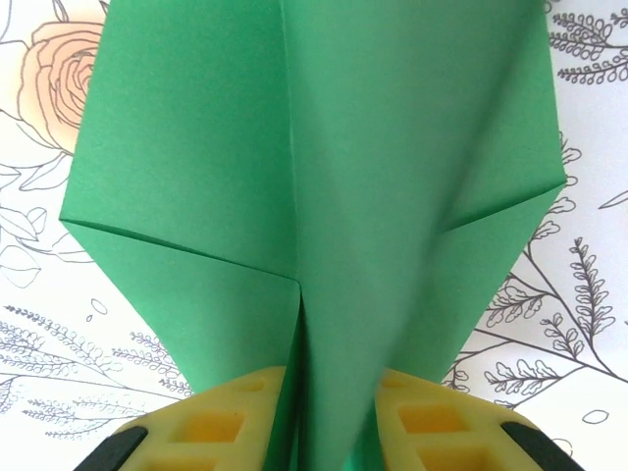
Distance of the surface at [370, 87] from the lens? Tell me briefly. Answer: The depth is 2.8 inches.
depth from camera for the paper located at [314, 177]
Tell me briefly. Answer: Roughly 3.0 inches from the viewpoint.
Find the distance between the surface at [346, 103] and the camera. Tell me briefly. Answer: The camera is 2.9 inches from the surface at [346, 103].
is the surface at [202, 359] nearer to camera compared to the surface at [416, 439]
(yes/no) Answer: no
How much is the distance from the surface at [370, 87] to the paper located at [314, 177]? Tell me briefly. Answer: 0.8 inches
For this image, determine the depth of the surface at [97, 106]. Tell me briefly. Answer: 2.9 inches or so.
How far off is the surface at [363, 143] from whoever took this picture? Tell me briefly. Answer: 3.0 inches, roughly.
